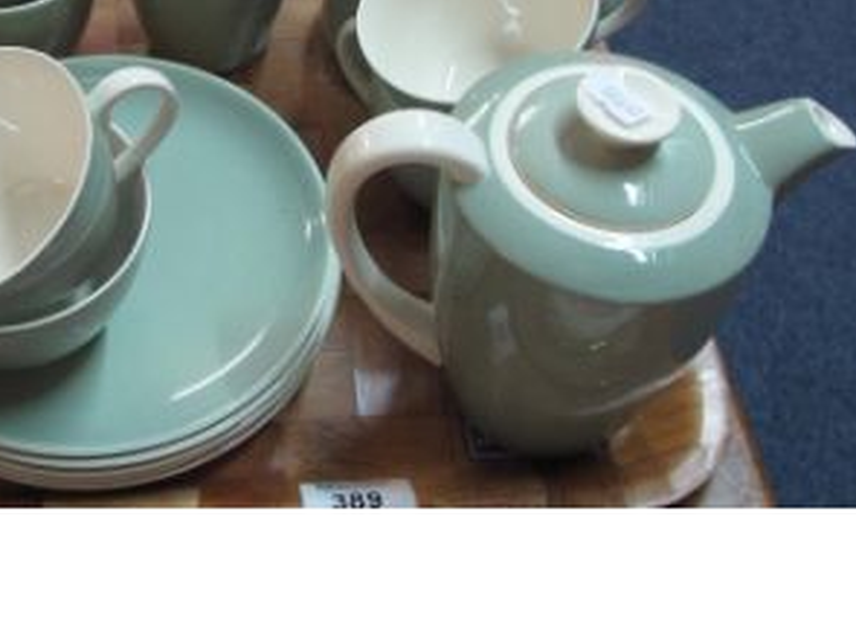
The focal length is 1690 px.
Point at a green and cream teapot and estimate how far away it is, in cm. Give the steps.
Position in the image: (573, 233)
Edges: (381, 321), (834, 117)
Apparent span = sqrt((834 - 381)^2 + (321 - 117)^2) = 497 px
Actual span ≈ 16.6 cm
Distance = focal length * actual span / apparent span = 1690 * 16.6 / 497 = 56.4 cm
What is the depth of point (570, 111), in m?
0.572
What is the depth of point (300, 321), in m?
0.656
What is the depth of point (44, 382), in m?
0.643
